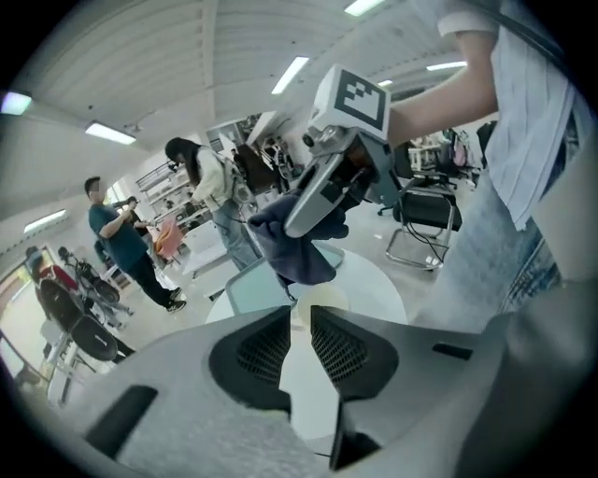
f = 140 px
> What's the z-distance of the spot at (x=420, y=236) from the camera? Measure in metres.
1.335 metres.
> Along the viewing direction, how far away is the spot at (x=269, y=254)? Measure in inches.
6.7 inches.
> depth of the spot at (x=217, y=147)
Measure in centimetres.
392.8 centimetres.
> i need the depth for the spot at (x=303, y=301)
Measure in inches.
8.5 inches.
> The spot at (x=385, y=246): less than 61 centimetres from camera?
Nope.
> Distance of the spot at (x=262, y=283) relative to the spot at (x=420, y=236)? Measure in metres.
1.790 metres.
